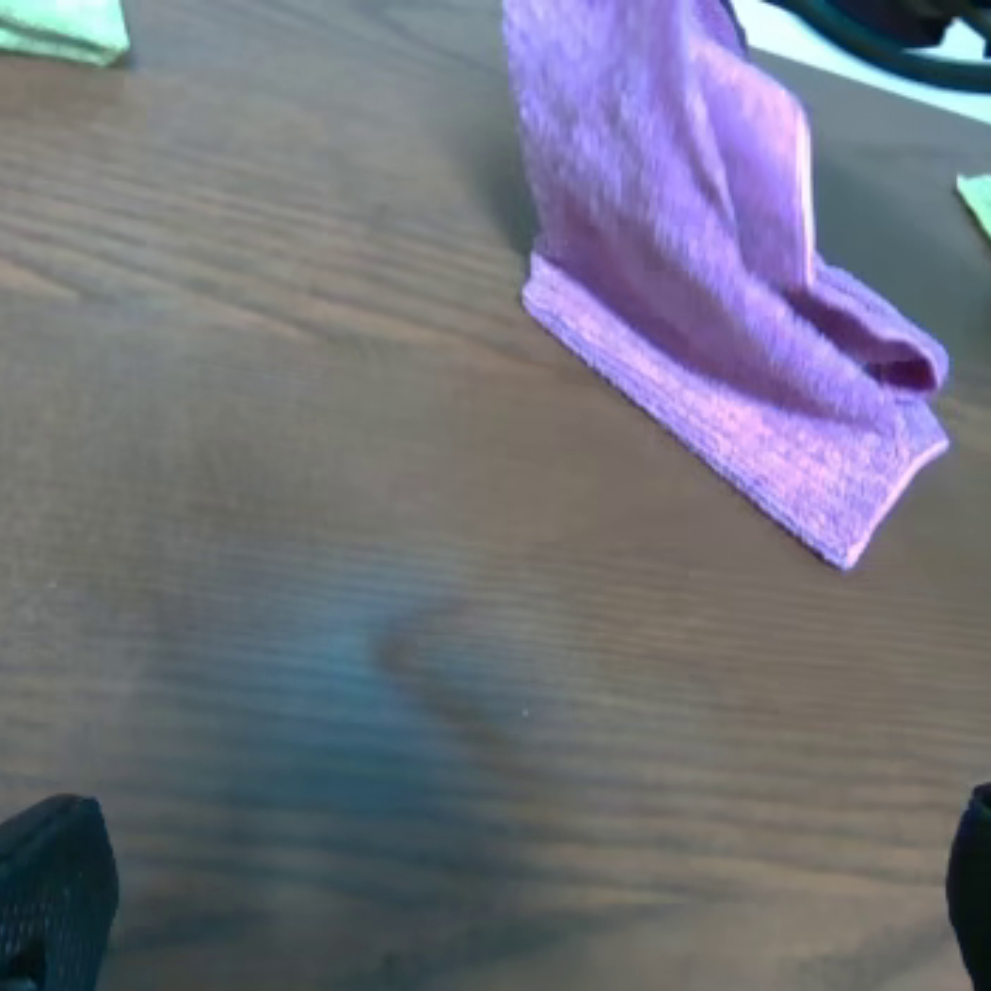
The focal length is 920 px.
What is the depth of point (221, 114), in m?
0.367
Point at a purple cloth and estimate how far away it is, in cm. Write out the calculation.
Pixel: (721, 283)
Opposite edges: (568, 348), (812, 205)
Span in the image = √((812 − 568)² + (348 − 205)²) = 283 px
Physical span ≈ 9.8 cm
Depth = focal length × physical span ÷ span in the image = 920 × 9.8 ÷ 283 = 31.9 cm
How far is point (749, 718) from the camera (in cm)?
27.4
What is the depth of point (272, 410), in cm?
28.5
